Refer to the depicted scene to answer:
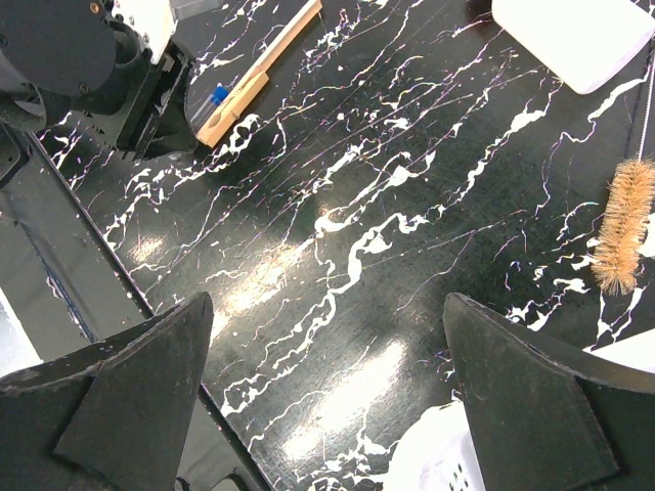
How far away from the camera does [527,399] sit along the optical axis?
3.37 inches

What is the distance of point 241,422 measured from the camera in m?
0.344

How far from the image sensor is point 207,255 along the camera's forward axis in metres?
0.378

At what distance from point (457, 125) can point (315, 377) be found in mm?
243

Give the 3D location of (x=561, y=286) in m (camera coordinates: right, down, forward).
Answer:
(0.171, 0.028, 0.297)

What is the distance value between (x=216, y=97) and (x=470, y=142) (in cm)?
24.3

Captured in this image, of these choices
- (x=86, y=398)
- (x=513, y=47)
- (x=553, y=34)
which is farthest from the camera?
(x=513, y=47)

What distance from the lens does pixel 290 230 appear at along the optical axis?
36.0 centimetres

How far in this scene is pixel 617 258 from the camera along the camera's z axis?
27.3 cm

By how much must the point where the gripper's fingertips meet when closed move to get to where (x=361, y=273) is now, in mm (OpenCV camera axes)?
(27, 1, 188)

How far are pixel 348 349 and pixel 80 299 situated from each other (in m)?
0.282

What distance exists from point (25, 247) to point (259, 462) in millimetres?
344

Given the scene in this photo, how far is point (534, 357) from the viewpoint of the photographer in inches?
3.34

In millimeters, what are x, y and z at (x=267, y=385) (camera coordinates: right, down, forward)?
(-55, 116, 343)

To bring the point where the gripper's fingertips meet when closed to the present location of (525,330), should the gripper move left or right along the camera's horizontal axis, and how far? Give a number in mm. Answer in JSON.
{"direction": "right", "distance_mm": 52}

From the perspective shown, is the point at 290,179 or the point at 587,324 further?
the point at 290,179

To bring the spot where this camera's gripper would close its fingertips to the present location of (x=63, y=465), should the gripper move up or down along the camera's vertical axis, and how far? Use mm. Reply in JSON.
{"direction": "down", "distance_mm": 18}

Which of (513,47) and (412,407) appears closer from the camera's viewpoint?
(412,407)

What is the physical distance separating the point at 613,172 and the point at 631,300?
96 millimetres

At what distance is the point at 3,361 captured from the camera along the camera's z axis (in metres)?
0.416

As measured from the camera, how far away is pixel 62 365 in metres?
0.082

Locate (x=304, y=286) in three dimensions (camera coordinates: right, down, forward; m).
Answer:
(-0.023, 0.032, 0.348)

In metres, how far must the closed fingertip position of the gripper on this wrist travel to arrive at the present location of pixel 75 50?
0.177

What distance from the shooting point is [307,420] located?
1.083 feet

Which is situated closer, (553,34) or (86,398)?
(86,398)

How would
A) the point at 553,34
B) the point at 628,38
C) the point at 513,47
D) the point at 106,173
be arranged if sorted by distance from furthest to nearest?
the point at 106,173 → the point at 513,47 → the point at 553,34 → the point at 628,38

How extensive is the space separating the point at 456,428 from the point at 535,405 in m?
0.138
